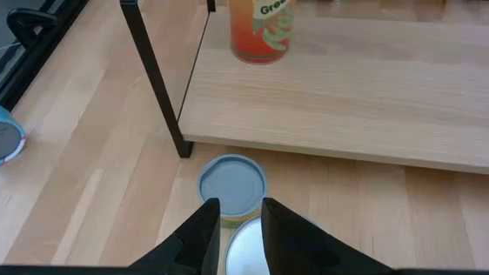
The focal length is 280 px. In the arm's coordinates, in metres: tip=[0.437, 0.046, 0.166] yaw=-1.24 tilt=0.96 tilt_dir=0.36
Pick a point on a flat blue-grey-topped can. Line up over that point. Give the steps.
Flat blue-grey-topped can: at (231, 184)
Where the gripper would land: (236, 258)
Offset right in the image ≈ 0.000 m
Offset up in the image ≈ 0.088 m
Image right, in the arm's axes = (cos(yaw), sin(yaw)) = (cos(-1.24), sin(-1.24)) = (0.325, -0.946)
Image up, in the arm's axes = (-sin(yaw), cos(yaw)) = (0.946, 0.325)
Move = offset right × image right + offset up × image up = 0.000 × (0.325, -0.946) + 0.088 × (0.946, 0.325) = (0.083, 0.029) m
New position = tip + move = (0.437, 0.046) + (0.083, 0.029) = (0.520, 0.075) m
Distance to move = √(0.083² + 0.029²) = 0.088 m
Lined up already (within 0.02 m)? 0.088 ≥ 0.02, so no
